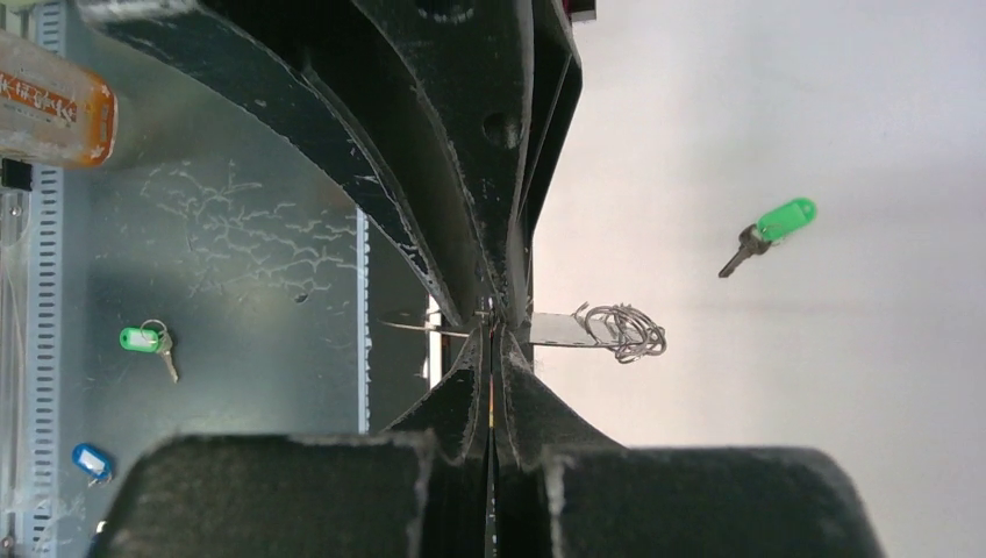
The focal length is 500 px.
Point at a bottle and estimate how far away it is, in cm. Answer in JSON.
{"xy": [59, 113], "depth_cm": 45.5}
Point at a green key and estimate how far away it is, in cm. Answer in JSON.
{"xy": [792, 215], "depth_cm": 41.1}
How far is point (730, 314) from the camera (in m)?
0.422
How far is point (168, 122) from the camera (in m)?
0.509
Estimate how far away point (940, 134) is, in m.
0.400
